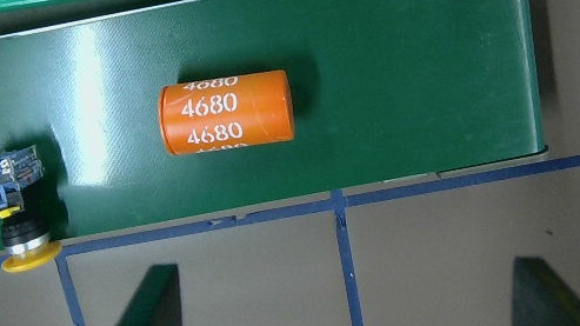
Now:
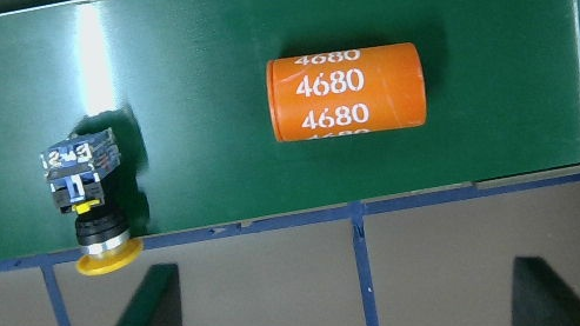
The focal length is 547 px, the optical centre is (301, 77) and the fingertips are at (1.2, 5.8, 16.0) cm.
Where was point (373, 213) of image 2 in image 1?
[354, 205]
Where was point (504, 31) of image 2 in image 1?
[453, 44]
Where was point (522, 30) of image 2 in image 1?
[471, 42]
